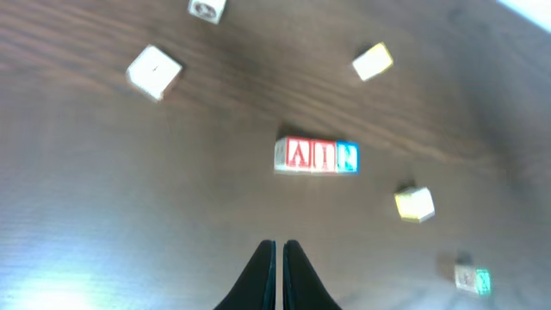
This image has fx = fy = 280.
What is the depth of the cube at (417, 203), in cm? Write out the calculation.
Actual span: about 4.1 cm
Endpoints: (399, 209), (431, 200)
Span in pixels = sqrt((431 - 399)^2 + (209 - 200)^2) = 33 px
Distance = focal length * actual span / span in pixels = 280 * 4.1 / 33 = 34.8 cm
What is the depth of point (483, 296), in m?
0.42
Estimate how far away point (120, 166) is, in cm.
24.6
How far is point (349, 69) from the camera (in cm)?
36.8
